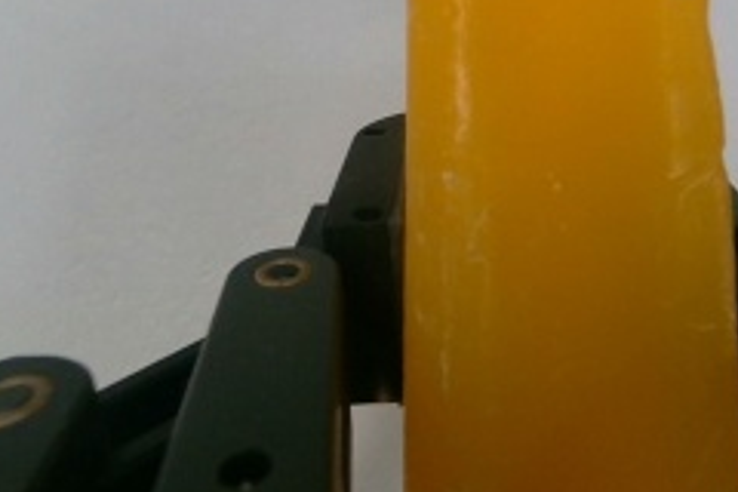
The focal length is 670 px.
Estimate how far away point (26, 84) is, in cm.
16.1
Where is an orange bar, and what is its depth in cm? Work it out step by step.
Location: (573, 395)
Edges: (407, 187), (727, 187)
Apparent size = 727 - 407 = 320 px
Actual size: about 3.5 cm
Distance = focal length * actual size / apparent size = 670 * 3.5 / 320 = 7.3 cm
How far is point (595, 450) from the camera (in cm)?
6.6
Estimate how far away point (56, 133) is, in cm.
15.9
